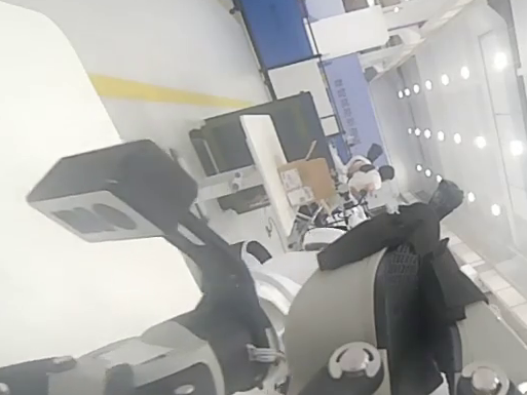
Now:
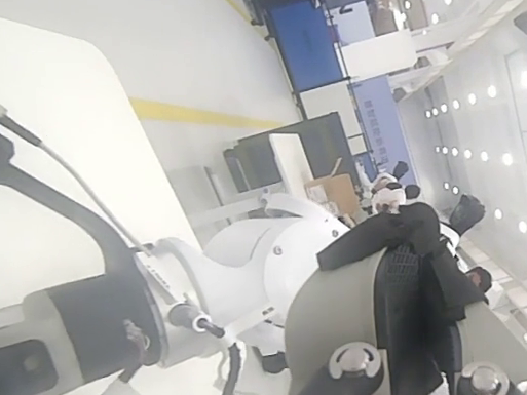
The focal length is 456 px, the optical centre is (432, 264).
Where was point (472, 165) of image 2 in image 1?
[444, 147]
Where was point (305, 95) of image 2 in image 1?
[274, 73]
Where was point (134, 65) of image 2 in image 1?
[87, 38]
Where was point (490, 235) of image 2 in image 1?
[463, 218]
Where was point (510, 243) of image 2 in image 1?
[483, 226]
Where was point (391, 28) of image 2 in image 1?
[362, 4]
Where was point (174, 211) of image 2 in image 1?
hidden
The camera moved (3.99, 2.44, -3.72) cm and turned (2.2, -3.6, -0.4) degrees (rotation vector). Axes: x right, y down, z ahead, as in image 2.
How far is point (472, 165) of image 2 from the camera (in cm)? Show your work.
Same point in image 1: (444, 147)
Lens distortion: small
Corrected for the turn = (444, 147) rotated by (-2.2, 3.6, 0.4) degrees = (473, 165)
Shift in x = 473 - 472 = 1 px, too small to triangulate
Depth ≈ 722.8 cm
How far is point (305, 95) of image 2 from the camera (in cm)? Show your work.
Same point in image 1: (274, 73)
Lens distortion: small
Corrected for the turn = (274, 73) rotated by (-2.2, 3.6, 0.4) degrees = (309, 96)
Shift in x = 309 - 305 = 4 px, too small to triangulate
Depth ≈ 611.9 cm
